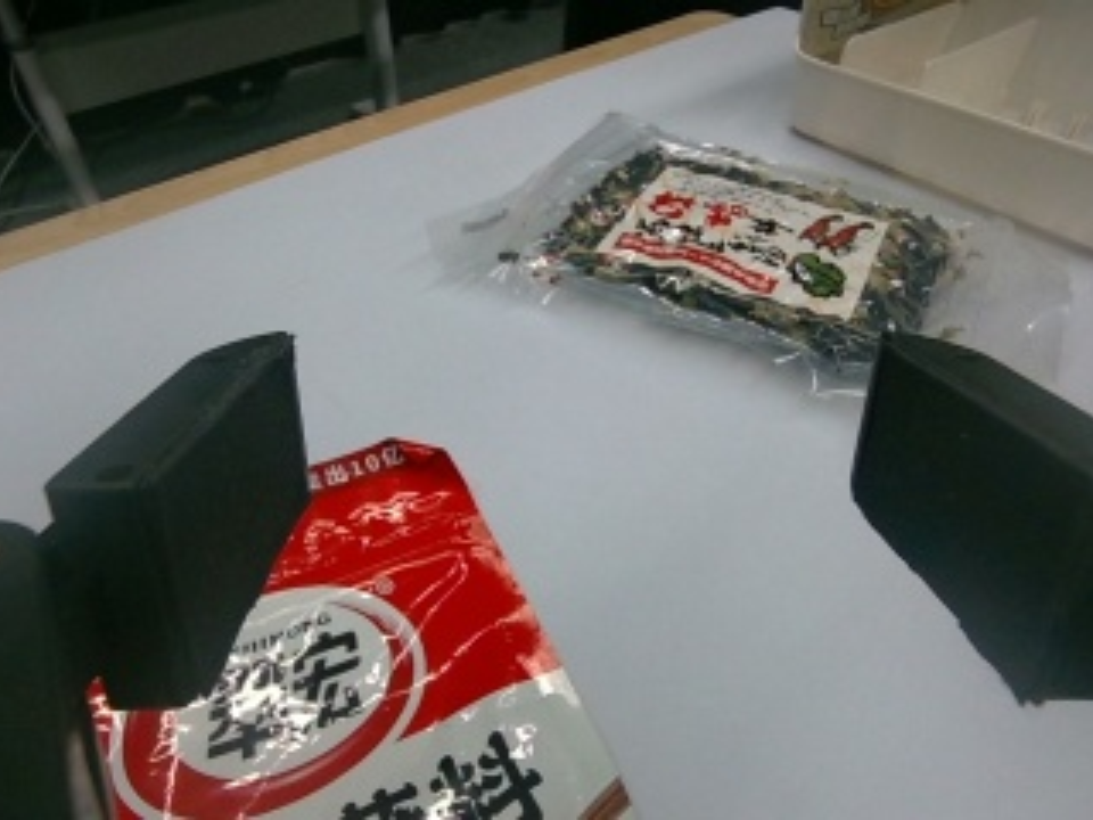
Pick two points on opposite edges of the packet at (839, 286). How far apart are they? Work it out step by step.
Real span ≈ 26.6 cm
Edges: (515, 195), (1058, 348)
Span in pixels = √((1058 − 515)² + (348 − 195)²) = 564 px
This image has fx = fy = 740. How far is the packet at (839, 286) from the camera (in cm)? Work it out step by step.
Distance from the camera = focal length × real span ÷ span in pixels = 740 × 26.6 ÷ 564 = 34.9 cm
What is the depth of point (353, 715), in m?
0.208
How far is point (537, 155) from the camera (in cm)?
45.5
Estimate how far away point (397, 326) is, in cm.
33.4
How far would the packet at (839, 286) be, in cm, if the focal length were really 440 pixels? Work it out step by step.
Distance from the camera = focal length × real span ÷ span in pixels = 440 × 26.6 ÷ 564 = 20.8 cm
